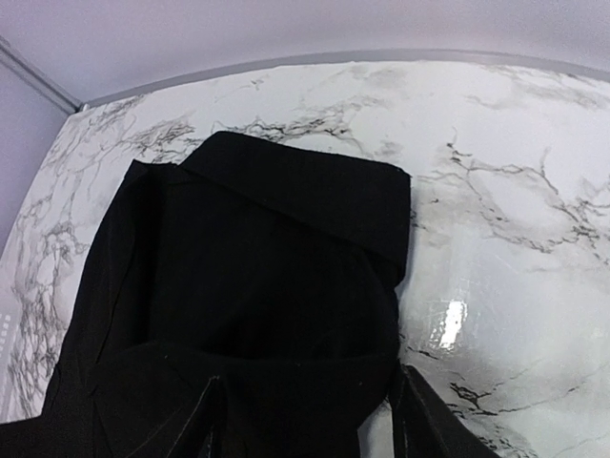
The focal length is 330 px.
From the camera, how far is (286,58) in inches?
10.32

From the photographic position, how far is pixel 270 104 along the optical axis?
236 mm

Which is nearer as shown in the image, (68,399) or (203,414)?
(203,414)

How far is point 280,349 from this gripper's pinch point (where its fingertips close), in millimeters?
48

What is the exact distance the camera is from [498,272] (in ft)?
0.416

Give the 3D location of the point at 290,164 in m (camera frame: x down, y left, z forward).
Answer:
(-0.033, 0.004, 0.174)

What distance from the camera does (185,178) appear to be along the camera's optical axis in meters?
0.213

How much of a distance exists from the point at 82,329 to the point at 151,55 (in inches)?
12.16

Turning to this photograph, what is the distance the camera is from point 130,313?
183 millimetres

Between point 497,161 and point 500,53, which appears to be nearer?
point 497,161

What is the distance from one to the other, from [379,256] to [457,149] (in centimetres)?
7.8

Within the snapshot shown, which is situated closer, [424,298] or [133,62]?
[424,298]

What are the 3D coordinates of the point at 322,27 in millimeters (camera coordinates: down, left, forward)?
(-158, -20, 228)

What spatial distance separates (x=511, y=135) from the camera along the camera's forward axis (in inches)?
5.80

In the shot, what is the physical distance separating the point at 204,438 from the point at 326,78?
0.745 ft

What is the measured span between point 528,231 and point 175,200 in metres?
0.207

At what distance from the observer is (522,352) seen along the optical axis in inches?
4.27

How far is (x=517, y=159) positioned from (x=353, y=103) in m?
0.108

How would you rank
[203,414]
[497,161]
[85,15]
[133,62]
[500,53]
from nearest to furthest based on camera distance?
[203,414] → [497,161] → [500,53] → [85,15] → [133,62]

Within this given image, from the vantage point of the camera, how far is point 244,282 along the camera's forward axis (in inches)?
6.16

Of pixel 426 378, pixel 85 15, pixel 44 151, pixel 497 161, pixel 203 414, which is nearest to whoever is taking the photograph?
pixel 203 414

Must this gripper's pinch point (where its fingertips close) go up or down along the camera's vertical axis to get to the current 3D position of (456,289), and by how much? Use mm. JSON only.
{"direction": "up", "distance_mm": 24}

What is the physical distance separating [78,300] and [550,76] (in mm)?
374

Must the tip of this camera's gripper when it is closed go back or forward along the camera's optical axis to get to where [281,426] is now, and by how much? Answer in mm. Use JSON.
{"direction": "forward", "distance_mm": 21}

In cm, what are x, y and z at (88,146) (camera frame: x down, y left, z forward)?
(-10.9, 28.4, 37.6)

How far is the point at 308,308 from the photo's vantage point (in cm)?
14.2

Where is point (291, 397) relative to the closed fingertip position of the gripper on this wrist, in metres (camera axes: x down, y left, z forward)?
(0.014, 0.003, 0.021)
